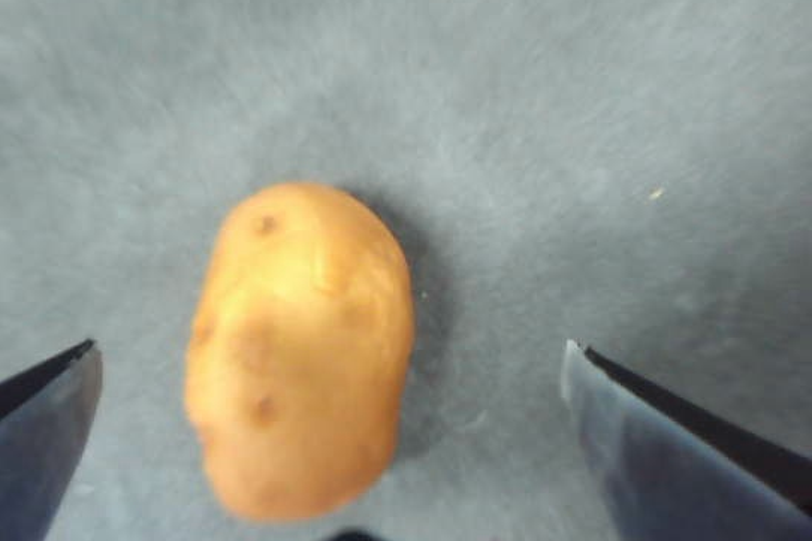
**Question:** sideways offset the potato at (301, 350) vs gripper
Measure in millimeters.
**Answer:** left 11 mm

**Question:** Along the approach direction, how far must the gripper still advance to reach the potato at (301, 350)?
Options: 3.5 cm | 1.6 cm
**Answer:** 3.5 cm

